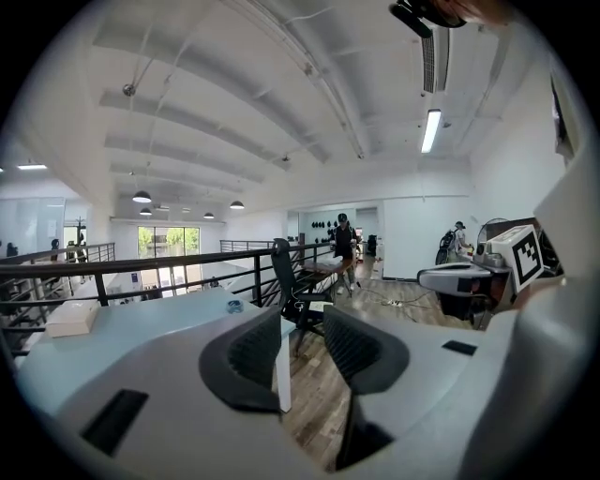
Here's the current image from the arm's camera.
Query: Compute the norm of the vector from the spot at (393, 169) to the spot at (421, 211). Measure in m.
Result: 1.31 m
Query: Taking 5 m as the threshold, is the spot at (393, 169) beyond it from the camera?
Result: no
Query: which is deeper the spot at (398, 256) or the spot at (408, 132)
Result: the spot at (398, 256)
Query: What's the camera depth reading for the spot at (322, 168), in m?
Result: 4.27 m
